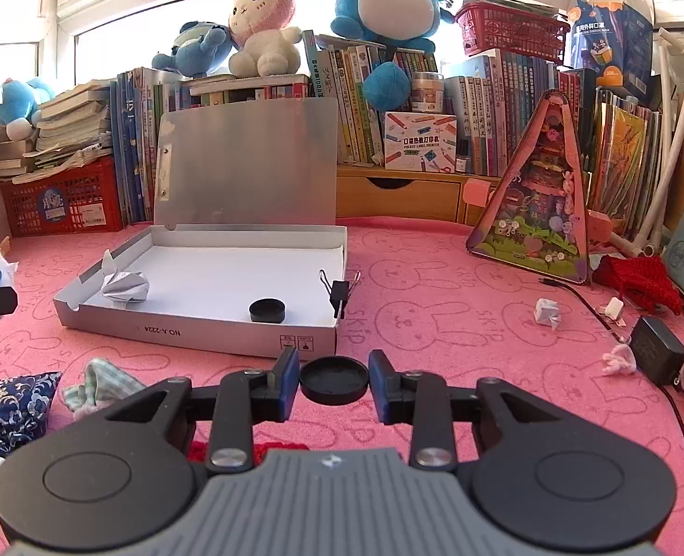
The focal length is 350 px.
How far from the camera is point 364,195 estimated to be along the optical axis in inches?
21.71

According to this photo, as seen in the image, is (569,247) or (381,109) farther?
(381,109)

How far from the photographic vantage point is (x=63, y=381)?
0.22 metres

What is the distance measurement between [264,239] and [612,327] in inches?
17.80

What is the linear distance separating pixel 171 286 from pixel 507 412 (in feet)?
1.25

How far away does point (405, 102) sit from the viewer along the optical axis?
0.52 m

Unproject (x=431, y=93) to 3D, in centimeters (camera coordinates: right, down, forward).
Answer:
(14.4, -29.2, 49.1)

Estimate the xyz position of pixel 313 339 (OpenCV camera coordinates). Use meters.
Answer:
(-0.022, 0.047, 0.263)

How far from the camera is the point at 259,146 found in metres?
0.51

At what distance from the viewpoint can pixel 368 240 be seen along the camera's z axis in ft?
1.67

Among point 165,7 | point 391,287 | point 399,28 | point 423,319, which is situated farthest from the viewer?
point 165,7

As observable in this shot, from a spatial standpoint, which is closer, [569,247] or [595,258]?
[569,247]

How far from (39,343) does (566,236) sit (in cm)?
63.7

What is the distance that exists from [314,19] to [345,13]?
9.1cm

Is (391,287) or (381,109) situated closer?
(391,287)

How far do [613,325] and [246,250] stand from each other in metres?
0.47

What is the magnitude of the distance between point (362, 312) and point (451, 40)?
0.59 metres

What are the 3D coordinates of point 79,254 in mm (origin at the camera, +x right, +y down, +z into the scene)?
(-433, -37, 460)

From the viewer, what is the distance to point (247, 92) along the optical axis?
1.703 feet

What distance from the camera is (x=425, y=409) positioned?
0.08 m

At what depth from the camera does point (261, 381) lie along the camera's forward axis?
99 millimetres

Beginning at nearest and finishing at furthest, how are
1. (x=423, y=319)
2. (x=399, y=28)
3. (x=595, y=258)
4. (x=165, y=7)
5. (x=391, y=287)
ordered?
(x=423, y=319), (x=391, y=287), (x=595, y=258), (x=399, y=28), (x=165, y=7)

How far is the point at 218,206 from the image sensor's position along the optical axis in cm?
53.5
